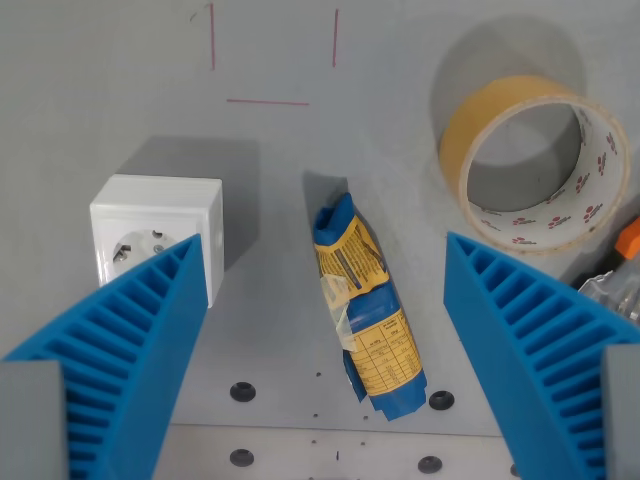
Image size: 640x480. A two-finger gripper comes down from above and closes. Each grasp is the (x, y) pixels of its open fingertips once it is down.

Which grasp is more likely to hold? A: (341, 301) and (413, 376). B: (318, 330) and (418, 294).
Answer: B

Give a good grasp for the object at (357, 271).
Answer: [[318, 320], [414, 290]]

